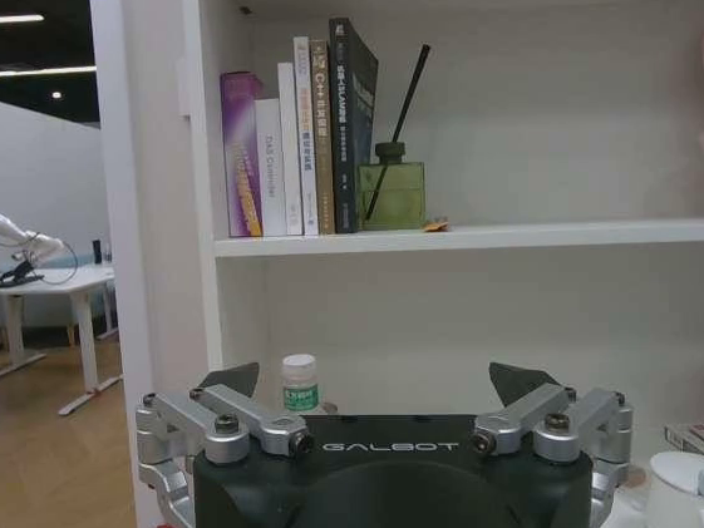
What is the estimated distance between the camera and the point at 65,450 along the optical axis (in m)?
2.40

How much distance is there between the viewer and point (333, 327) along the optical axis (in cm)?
82.1

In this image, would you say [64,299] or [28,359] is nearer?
[28,359]

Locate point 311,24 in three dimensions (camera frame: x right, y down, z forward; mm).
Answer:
(-62, -371, 758)

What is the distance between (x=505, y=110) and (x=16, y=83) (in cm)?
625.5

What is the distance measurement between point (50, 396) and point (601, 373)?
329.9 centimetres

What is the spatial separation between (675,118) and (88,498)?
7.584 feet

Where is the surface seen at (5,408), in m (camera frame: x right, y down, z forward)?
(-2.072, 0.865, 2.931)

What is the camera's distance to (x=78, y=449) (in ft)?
7.89

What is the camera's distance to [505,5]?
0.73 metres

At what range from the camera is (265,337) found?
0.80 meters

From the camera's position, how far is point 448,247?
0.56 m

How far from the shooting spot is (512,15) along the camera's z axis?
29.29 inches

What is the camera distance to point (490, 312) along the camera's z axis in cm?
80.2

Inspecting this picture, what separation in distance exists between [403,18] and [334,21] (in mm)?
218

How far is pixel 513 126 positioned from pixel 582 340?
1.185 ft

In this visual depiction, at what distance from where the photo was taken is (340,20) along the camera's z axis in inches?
22.83

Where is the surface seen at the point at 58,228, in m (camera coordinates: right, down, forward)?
(-2.772, -0.331, 4.619)

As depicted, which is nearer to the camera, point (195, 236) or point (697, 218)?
point (697, 218)

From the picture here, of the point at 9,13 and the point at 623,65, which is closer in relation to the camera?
the point at 623,65

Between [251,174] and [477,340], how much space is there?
17.70 inches

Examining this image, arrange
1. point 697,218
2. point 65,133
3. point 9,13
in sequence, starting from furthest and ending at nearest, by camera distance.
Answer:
1. point 9,13
2. point 65,133
3. point 697,218

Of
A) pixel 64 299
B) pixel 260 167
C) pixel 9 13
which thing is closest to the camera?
pixel 260 167
